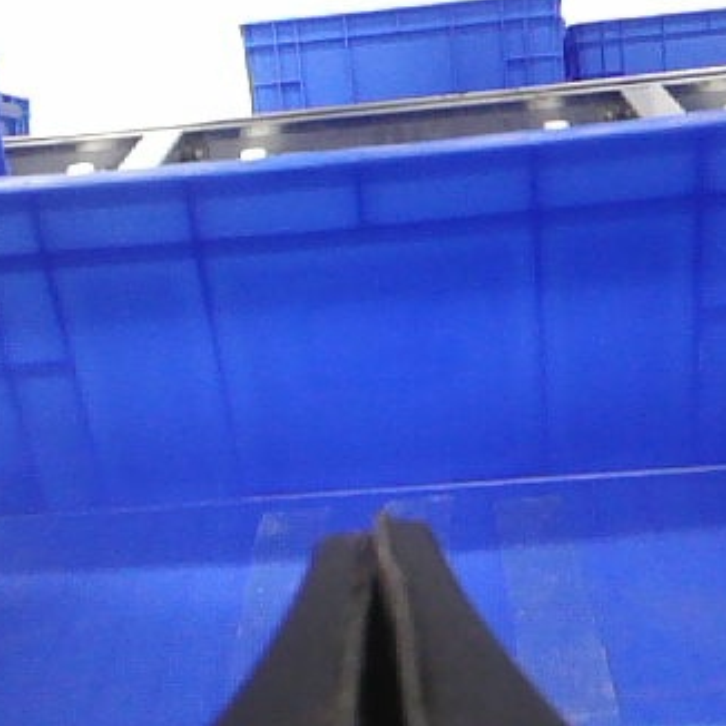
To be in line with the blue crate seen at [709, 381], the fingertips should slide 146 millimetres right.
